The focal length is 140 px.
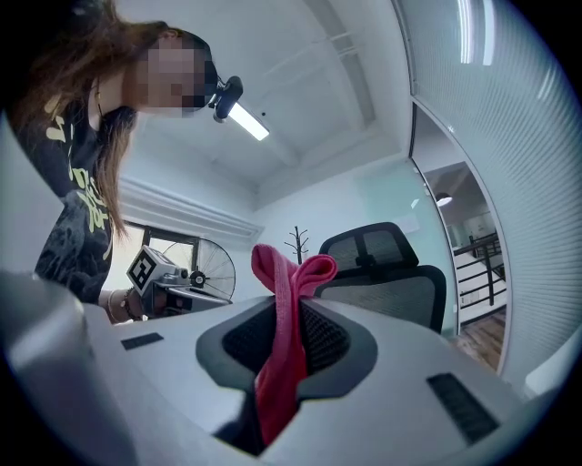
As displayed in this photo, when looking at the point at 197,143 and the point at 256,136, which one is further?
the point at 197,143

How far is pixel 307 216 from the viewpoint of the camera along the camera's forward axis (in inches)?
89.51

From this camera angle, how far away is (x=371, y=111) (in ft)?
5.899

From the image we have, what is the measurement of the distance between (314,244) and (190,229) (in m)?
2.147

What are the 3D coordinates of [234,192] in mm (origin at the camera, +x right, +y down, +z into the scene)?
(-1286, -816, 2828)

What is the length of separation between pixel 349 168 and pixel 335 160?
1.191 feet

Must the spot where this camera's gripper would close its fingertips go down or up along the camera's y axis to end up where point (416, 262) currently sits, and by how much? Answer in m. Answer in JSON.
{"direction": "down", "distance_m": 0.049}

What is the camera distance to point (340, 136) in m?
2.287

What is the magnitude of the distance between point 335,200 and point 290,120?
5.255 feet

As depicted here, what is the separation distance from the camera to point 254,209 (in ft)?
10.569

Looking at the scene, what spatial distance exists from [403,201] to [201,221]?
10.267 feet

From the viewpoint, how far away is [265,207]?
3014mm

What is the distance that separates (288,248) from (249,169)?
1.987 meters

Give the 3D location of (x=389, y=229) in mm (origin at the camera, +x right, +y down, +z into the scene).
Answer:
(321, 1, 399)

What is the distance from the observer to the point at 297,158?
8.912 ft

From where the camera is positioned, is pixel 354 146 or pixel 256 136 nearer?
pixel 256 136

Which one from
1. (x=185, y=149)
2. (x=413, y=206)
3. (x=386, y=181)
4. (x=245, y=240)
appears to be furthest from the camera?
(x=245, y=240)

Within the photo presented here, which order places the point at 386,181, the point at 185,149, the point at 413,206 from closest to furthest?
1. the point at 413,206
2. the point at 386,181
3. the point at 185,149

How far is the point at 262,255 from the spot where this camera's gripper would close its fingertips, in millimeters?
37

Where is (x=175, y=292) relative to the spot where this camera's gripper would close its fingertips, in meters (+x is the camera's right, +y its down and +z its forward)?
(-0.169, 0.041, 0.051)

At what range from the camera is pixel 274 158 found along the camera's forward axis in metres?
2.725

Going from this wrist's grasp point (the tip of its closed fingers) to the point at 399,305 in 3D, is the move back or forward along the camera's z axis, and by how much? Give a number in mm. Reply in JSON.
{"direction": "forward", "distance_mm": 278}

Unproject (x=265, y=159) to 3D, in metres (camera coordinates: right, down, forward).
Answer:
(-0.588, -1.489, 2.711)

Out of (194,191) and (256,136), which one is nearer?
(256,136)

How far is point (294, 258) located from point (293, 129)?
230.5 cm

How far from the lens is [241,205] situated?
2.935m

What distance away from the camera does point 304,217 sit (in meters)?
2.315
